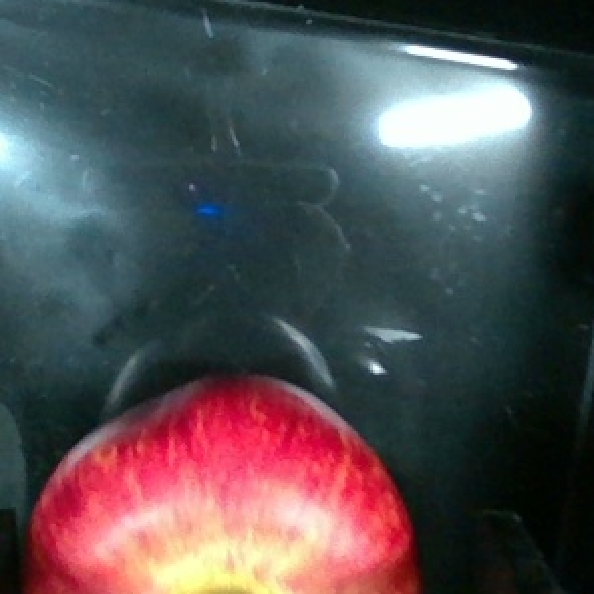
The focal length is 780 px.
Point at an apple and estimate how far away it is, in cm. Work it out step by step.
Pixel: (224, 564)
Edge pixels: (27, 555), (415, 555)
Size in the image = 415 − 27 = 388 px
Physical size ≈ 6.8 cm
Depth = focal length × physical size / size in the image = 780 × 6.8 / 388 = 13.7 cm
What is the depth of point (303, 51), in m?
0.183
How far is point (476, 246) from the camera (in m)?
0.189
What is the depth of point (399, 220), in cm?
18.8
